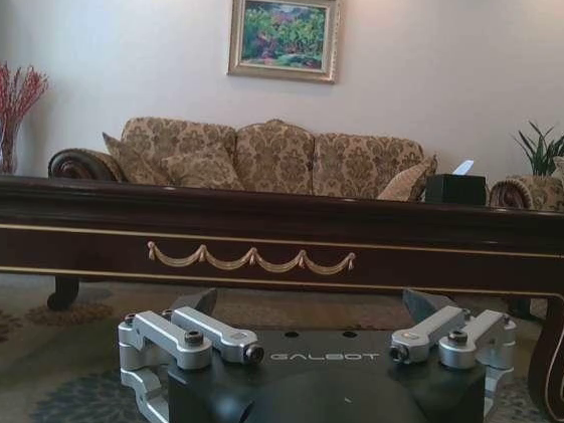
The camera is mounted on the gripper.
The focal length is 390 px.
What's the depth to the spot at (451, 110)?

roughly 2990 mm

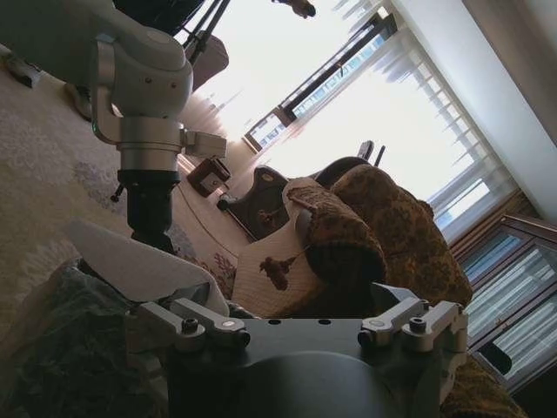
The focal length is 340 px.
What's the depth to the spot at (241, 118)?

roughly 3408 mm

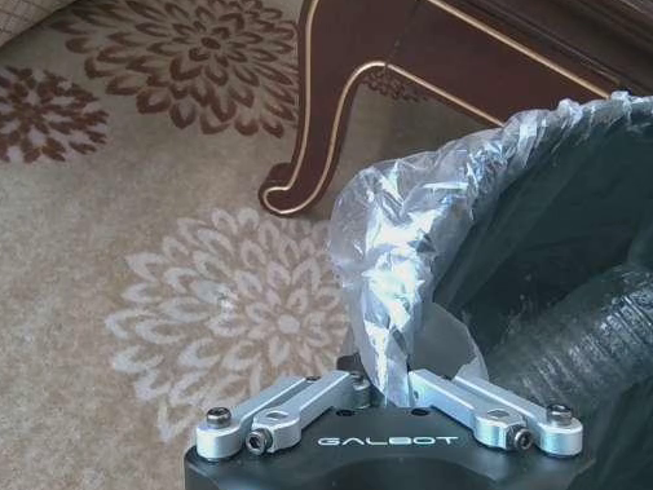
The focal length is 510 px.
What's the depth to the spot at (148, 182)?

roughly 785 mm

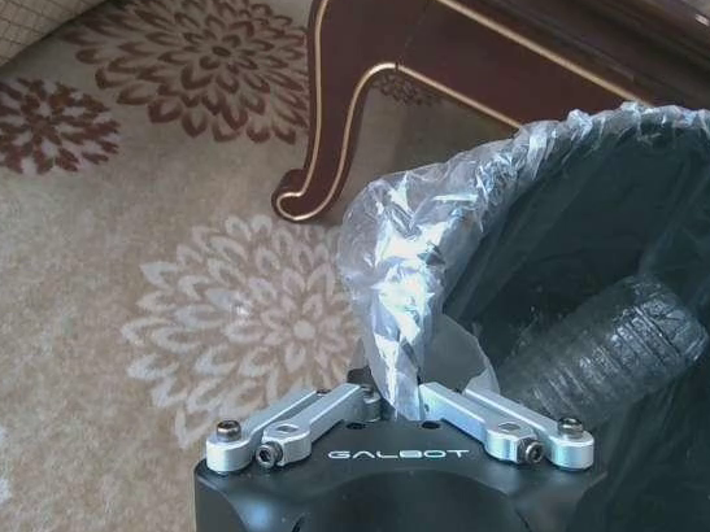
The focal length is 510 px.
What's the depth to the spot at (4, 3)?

roughly 697 mm

